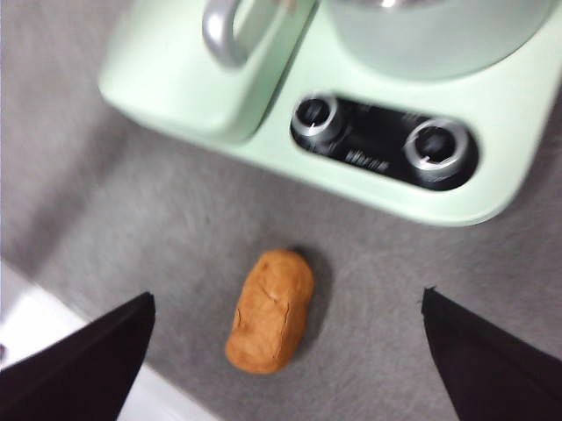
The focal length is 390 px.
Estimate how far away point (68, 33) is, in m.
0.55
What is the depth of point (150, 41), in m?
0.34
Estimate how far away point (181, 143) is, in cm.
42.0
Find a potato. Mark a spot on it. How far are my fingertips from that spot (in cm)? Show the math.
Where the fingertips would meet: pixel (291, 304), depth ≈ 12.3 cm
Potato: pixel (271, 310), depth ≈ 28.3 cm
Ahead = object depth - fingertip depth = 28.3 - 12.3 = 16.0 cm
Right of the fingertips ≈ -1.3 cm
Down from the fingertips ≈ 4.3 cm
Distance = sqrt(ahead^2 + right^2 + down^2) = sqrt(16.0^2 + (-1.3)^2 + 4.3^2) = 16.6 cm
